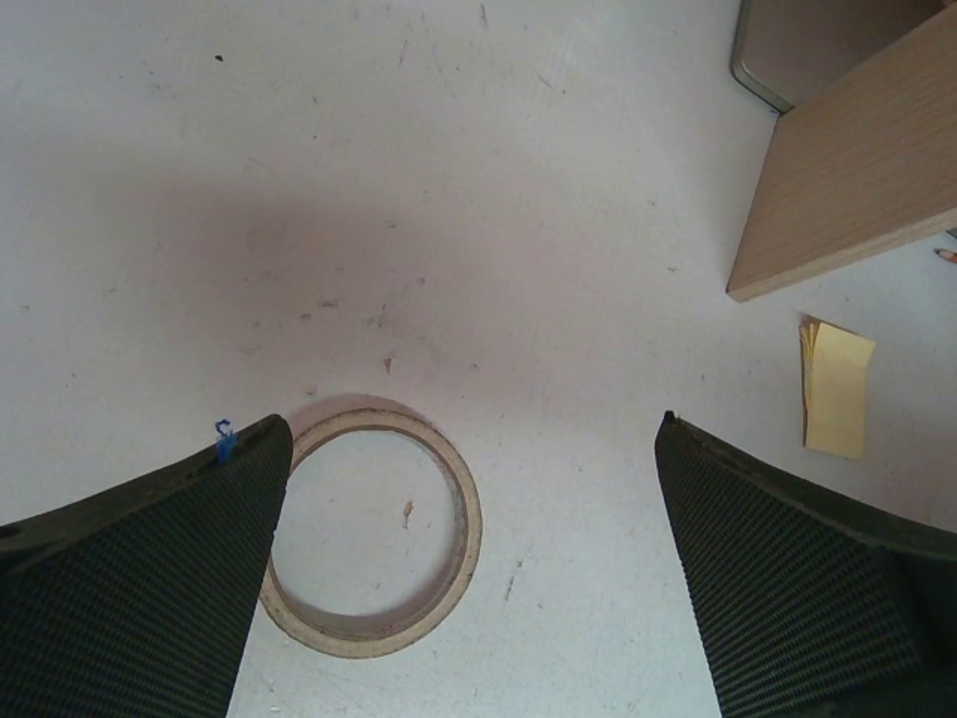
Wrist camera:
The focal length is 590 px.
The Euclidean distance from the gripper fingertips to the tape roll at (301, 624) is 0.117 metres.
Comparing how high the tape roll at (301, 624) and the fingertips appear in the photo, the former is lower.
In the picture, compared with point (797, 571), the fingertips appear higher.
